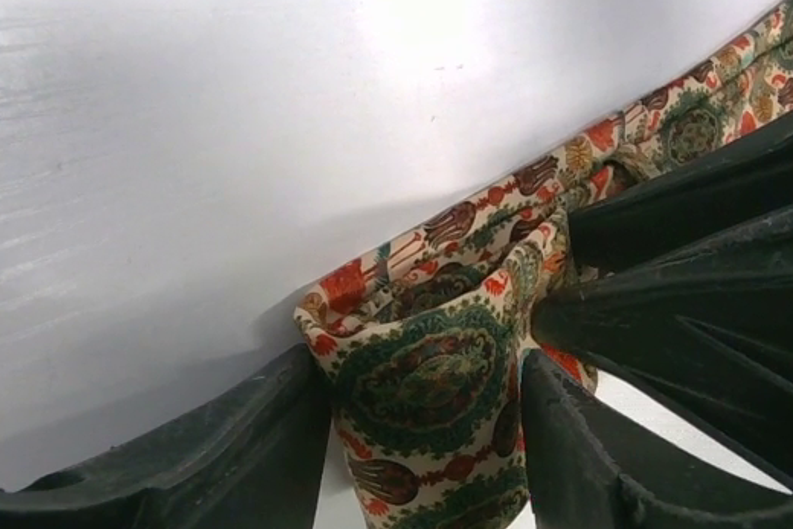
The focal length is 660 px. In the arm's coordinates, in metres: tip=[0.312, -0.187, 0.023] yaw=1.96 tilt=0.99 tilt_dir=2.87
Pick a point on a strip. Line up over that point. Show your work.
Strip: pixel (700, 124)
Where the gripper would land: (419, 357)
Gap right in the picture ≈ 0.139 m
Gap up in the picture ≈ 0.059 m
Picture right, in the arm's axes = (cos(yaw), sin(yaw)) = (cos(1.96), sin(1.96)) = (-0.379, 0.925)
Picture up, in the arm's axes = (-sin(yaw), cos(yaw)) = (-0.925, -0.379)
Move = gap right × picture right + gap up × picture up = 0.139 × (-0.379, 0.925) + 0.059 × (-0.925, -0.379) = (-0.107, 0.106) m
Target = tip + move = (0.312, -0.187) + (-0.107, 0.106) = (0.205, -0.081) m
Length of the move = √((-0.107)² + 0.106²) = 0.151 m
Lined up already (within 0.02 m)? 0.151 ≥ 0.02, so no
